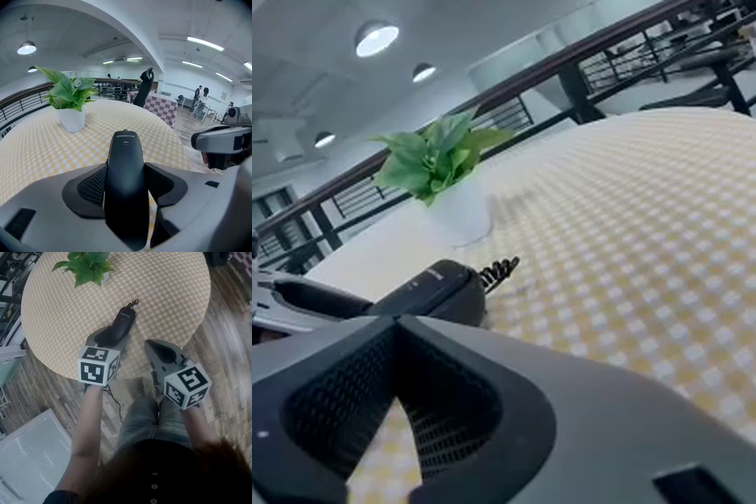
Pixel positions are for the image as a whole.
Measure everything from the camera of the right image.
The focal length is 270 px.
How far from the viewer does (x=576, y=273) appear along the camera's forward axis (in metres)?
0.273

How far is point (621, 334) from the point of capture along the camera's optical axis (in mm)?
199

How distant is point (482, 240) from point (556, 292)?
0.575 ft

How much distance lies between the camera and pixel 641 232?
0.279m

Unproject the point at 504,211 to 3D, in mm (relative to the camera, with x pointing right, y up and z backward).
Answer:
(1, 66, -472)

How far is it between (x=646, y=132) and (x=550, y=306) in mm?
405

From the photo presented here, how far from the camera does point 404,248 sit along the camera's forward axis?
53.0 cm

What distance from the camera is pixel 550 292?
0.873ft

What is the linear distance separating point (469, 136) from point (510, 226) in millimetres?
143

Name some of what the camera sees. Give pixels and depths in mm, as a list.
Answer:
- handset (433, 293): 198 mm

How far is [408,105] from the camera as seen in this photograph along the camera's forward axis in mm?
5367

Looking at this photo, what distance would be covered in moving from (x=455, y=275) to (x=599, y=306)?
115 millimetres

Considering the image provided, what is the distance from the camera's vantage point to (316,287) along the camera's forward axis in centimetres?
18.9

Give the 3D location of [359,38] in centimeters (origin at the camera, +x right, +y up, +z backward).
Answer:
(-123.1, 201.1, -179.6)

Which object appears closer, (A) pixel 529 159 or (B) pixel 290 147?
(A) pixel 529 159

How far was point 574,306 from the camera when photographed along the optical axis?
0.239m

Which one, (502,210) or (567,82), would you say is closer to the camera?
(502,210)

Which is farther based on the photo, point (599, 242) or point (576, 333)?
point (599, 242)
